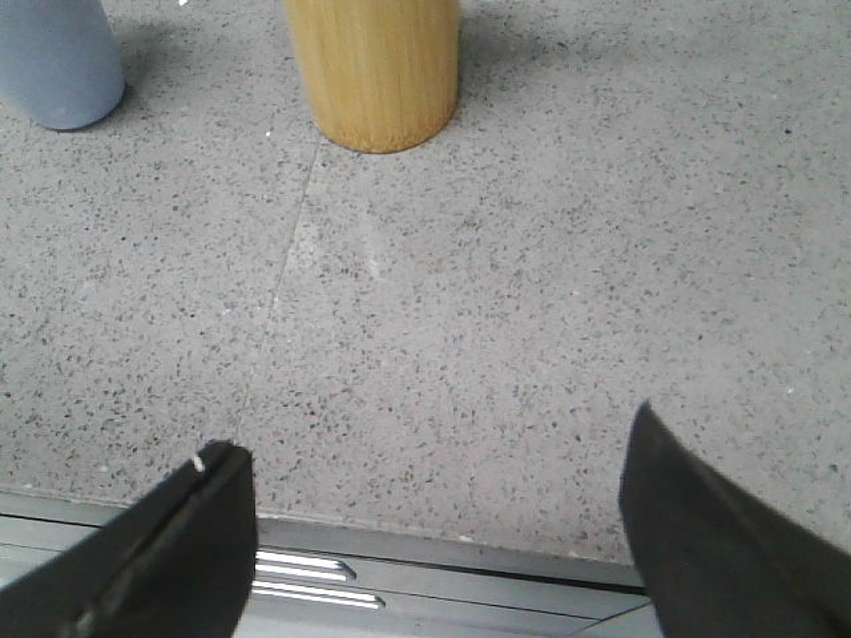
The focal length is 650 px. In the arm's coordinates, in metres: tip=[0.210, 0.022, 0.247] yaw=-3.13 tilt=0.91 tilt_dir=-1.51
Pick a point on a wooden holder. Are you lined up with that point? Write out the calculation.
Wooden holder: at (376, 59)
Spot straight below the gripper: (463, 597)
Error right in the image ≈ -0.027 m
Error up in the image ≈ 0.206 m
Image right, in the arm's axes = (cos(yaw), sin(yaw)) = (cos(-3.13), sin(-3.13)) = (-1.000, -0.012)
Image up, in the arm's axes = (-sin(yaw), cos(yaw)) = (0.012, -1.000)
Move = error right × image right + error up × image up = -0.027 × (-1.000, -0.012) + 0.206 × (0.012, -1.000) = (0.029, -0.206) m
Goal = tip + move = (0.210, 0.022) + (0.029, -0.206) = (0.239, -0.184) m
Distance to move = √(0.029² + (-0.206)²) = 0.208 m
Lined up (within 0.02 m)? 0.208 ≥ 0.02, so no
